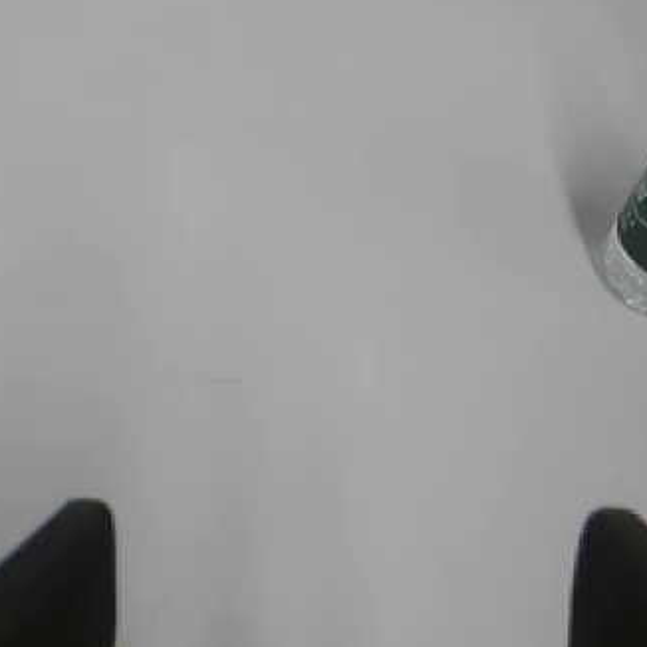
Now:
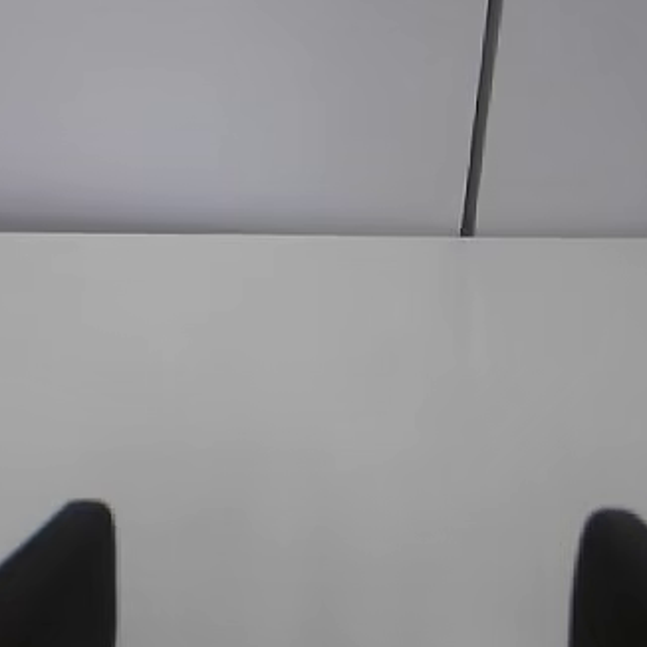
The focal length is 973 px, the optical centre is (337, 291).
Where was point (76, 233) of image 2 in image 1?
out of view
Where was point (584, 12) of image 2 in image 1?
out of view
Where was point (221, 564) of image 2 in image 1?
[158, 99]
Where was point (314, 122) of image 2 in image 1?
out of view
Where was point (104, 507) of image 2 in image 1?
on the gripper
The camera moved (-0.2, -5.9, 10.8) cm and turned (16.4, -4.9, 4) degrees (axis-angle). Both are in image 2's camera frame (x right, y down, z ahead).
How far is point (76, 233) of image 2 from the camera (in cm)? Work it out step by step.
Same point in image 1: out of view, so can't triangulate
Depth by eye: about 60.9 cm
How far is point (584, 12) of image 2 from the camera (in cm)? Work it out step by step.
Same point in image 1: out of view, so can't triangulate
Depth by eye: about 54.6 cm
